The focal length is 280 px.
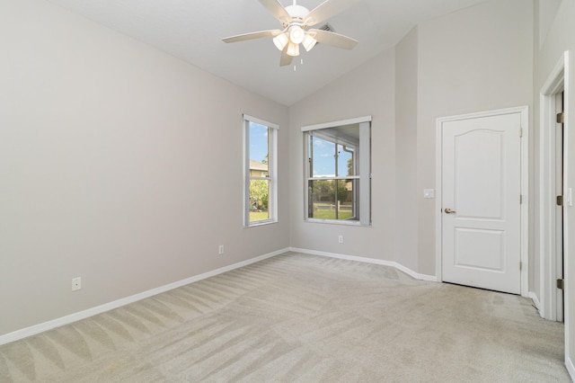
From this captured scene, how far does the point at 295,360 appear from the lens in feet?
6.57

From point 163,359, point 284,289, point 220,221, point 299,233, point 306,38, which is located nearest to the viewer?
point 163,359

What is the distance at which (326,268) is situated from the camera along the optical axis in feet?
14.3

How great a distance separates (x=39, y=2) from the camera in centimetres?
242

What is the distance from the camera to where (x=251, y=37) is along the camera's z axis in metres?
2.44

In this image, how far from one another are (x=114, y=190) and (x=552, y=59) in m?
4.30

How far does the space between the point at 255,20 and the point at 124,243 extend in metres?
2.87

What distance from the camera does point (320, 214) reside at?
533cm

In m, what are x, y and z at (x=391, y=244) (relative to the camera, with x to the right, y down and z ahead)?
(1.66, 0.84, 4.44)

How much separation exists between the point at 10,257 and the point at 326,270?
11.6 feet

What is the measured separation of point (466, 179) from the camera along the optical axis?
3514 millimetres

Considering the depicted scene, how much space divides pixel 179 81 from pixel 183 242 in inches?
81.8

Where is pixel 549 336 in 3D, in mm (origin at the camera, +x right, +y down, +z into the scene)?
(2170, 1202, 2297)

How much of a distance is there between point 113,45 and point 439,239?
4481 mm

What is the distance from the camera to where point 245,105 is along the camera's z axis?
4562mm

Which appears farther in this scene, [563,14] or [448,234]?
[448,234]

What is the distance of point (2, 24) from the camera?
7.32ft

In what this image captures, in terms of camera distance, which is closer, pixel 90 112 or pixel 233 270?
pixel 90 112

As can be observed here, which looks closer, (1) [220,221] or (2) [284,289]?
(2) [284,289]

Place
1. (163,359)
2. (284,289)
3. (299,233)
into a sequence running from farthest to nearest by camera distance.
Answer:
(299,233), (284,289), (163,359)

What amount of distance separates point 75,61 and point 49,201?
4.42 feet

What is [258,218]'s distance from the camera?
198 inches

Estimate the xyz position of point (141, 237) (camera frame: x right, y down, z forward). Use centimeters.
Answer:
(-166, 53, 315)
